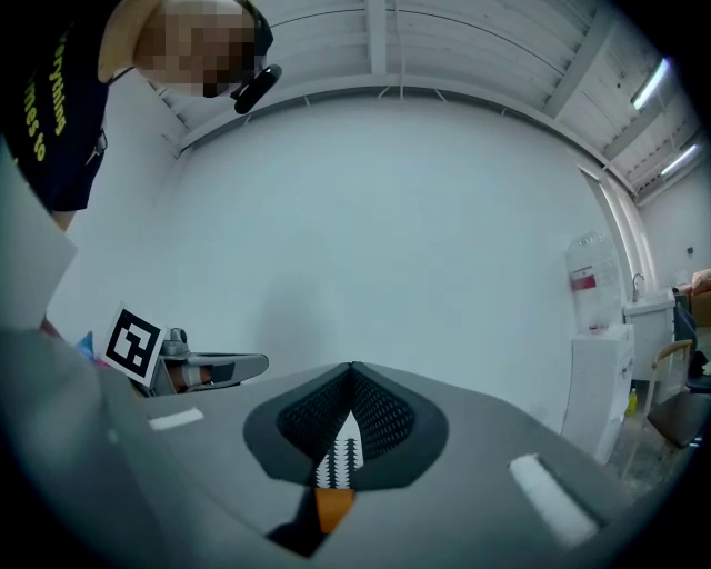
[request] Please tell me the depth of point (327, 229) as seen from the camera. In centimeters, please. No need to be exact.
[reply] It's roughly 67 centimeters from the lens.
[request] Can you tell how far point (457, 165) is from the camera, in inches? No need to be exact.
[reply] 28 inches, roughly.
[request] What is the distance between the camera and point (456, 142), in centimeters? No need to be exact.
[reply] I'd estimate 74 centimeters.
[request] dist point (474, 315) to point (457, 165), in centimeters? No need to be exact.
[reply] It comes to 78 centimeters.
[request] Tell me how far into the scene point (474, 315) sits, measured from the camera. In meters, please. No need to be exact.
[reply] Roughly 0.55 meters from the viewpoint.
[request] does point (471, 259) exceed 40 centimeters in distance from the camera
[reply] Yes
